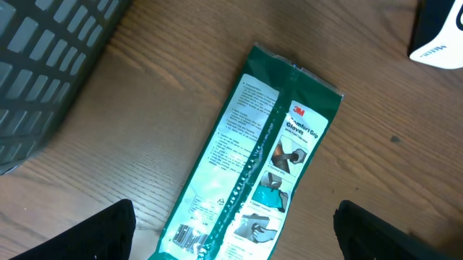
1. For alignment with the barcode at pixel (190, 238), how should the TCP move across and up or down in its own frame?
51mm left and 168mm down
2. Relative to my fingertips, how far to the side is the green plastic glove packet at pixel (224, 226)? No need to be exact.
10mm left
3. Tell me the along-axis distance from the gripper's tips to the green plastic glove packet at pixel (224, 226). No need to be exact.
approximately 131mm
